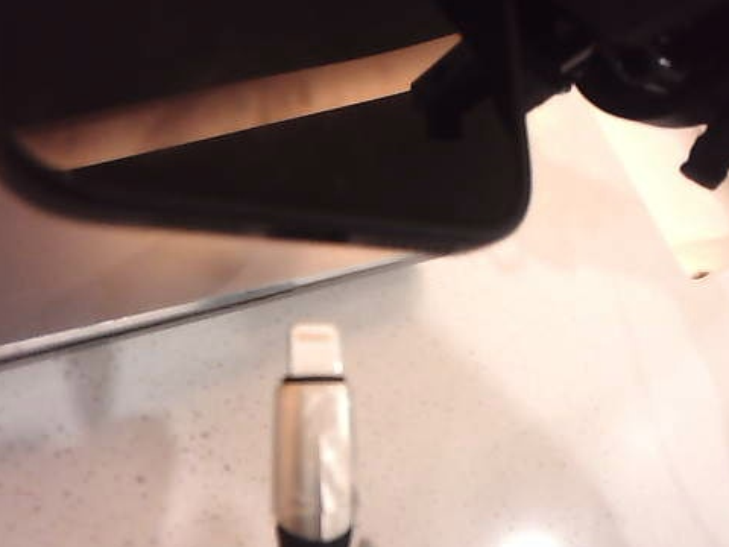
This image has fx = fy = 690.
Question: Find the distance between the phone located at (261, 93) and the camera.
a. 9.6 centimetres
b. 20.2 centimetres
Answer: a

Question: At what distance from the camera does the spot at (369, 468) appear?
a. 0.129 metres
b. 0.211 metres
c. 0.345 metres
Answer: b

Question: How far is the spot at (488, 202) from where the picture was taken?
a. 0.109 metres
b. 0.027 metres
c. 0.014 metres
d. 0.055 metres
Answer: a

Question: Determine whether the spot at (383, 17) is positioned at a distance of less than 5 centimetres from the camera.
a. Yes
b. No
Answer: b

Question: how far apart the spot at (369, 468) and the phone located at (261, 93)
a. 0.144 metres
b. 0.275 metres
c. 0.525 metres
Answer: a

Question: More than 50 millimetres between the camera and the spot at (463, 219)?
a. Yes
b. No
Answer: a

